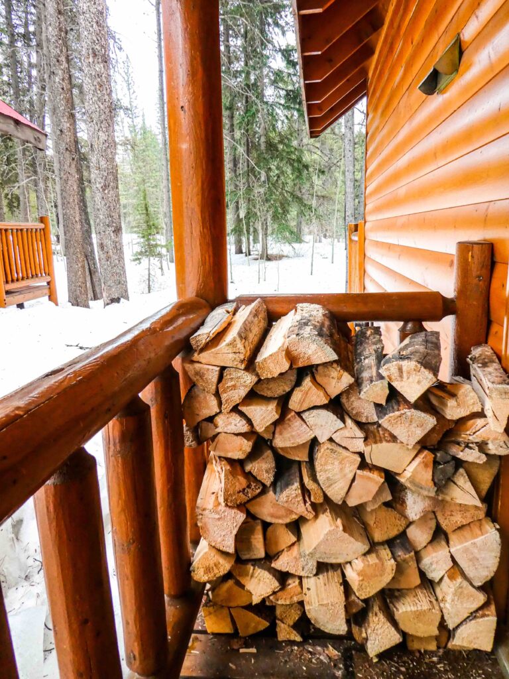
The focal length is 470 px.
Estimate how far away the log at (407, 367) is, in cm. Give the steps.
Endpoints: (387, 381), (439, 333)
Real size ≈ 19.2 cm
Size in pixels = √((439 - 387)² + (381 - 333)²) = 71 px
Depth = focal length · real size / size in pixels = 470 · 19.2 / 71 = 127.1 cm
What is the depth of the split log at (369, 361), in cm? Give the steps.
Endpoints: (366, 326), (375, 403)
Real size ≈ 20.9 cm
Size in pixels = √((375 - 366)² + (403 - 326)²) = 78 px
Depth = focal length · real size / size in pixels = 470 · 20.9 / 78 = 125.9 cm
